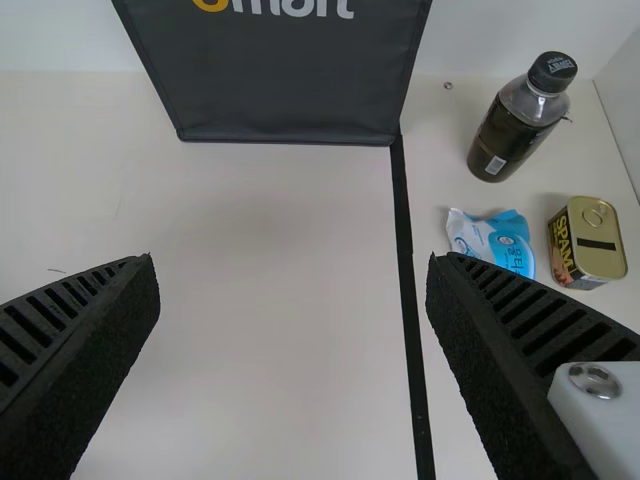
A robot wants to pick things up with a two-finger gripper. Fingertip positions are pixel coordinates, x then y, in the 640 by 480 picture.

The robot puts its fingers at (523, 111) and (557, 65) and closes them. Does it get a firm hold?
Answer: Yes

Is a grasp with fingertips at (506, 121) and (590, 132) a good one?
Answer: No

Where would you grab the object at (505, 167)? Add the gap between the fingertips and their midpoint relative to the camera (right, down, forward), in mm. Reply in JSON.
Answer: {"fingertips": [[498, 72], [579, 111]], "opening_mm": 89, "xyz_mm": [222, -151, 397]}

